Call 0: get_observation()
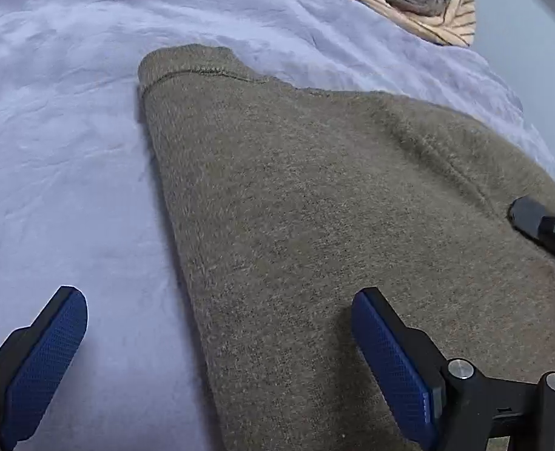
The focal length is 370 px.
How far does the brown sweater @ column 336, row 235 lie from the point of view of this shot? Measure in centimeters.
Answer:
It's roughly 16.1 cm from the lens.
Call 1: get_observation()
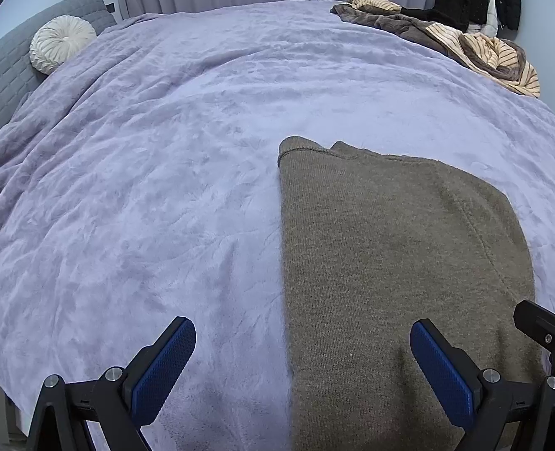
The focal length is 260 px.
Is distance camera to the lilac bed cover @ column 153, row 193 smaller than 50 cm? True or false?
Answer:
True
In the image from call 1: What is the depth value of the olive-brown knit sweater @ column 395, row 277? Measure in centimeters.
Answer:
Depth: 14.8 cm.
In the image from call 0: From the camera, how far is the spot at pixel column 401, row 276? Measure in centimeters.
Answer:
It's 15.8 cm away.
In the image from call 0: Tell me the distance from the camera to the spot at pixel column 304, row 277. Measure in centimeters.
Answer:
It's about 15.0 cm away.
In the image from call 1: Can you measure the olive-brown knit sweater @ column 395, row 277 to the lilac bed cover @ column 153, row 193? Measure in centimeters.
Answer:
Just about 26.6 cm.
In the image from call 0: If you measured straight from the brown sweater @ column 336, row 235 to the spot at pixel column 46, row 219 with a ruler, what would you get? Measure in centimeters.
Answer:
roughly 13.3 cm
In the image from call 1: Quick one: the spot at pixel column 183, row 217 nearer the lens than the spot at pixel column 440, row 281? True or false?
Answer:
False
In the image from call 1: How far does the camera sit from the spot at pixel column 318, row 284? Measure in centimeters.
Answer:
Close to 15.1 cm.
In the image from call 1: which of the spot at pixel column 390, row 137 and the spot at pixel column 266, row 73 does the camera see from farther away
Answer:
It's the spot at pixel column 266, row 73.
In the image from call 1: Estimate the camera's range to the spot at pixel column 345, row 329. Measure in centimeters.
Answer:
About 13.1 cm.
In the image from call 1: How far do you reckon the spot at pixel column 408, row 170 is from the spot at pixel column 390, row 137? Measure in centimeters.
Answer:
~11.1 cm
